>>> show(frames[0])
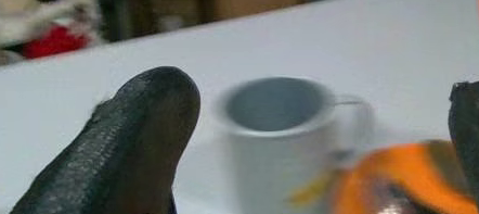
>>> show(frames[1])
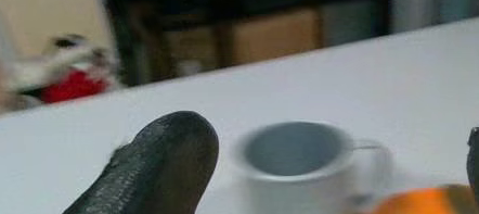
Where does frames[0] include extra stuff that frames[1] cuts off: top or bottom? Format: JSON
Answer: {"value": "bottom"}
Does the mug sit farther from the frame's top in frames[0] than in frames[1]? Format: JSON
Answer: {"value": "no"}
